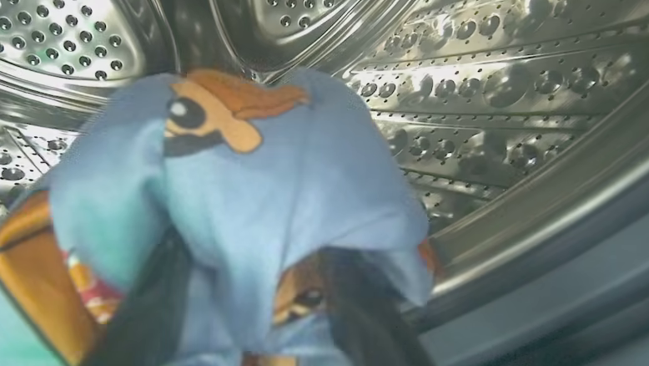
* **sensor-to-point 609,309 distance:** 10.6 cm
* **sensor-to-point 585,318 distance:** 10.8 cm
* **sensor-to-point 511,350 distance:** 11.6 cm
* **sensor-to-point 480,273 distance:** 12.8 cm
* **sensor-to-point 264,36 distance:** 33.5 cm
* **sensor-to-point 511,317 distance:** 11.9 cm
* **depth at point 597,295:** 10.8 cm
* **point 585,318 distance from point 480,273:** 2.7 cm
